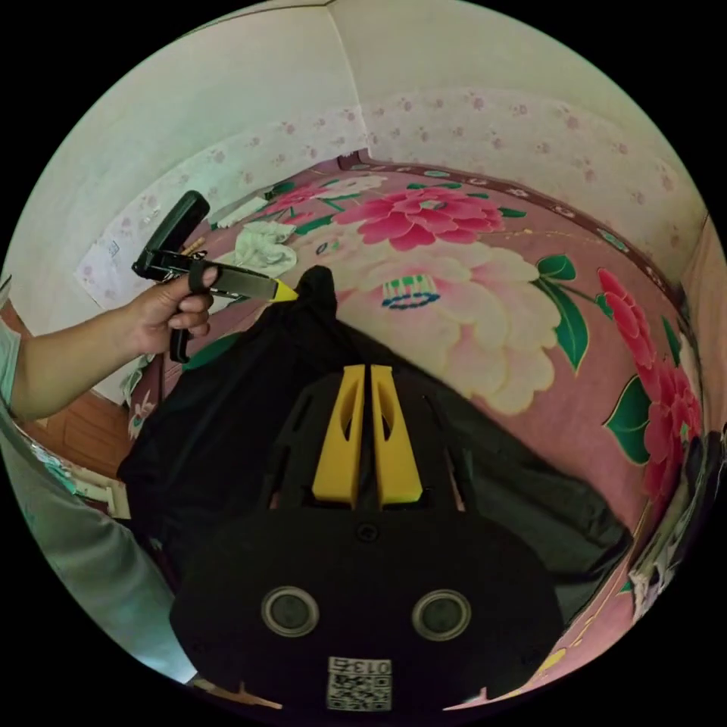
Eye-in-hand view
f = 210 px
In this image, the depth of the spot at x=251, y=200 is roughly one hundred twenty-seven centimetres.
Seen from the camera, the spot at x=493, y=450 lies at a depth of twenty-four centimetres.
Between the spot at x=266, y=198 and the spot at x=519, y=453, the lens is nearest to the spot at x=519, y=453.
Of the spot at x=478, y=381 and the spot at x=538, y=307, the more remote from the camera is the spot at x=538, y=307.
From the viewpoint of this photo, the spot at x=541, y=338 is thirty-one centimetres away.
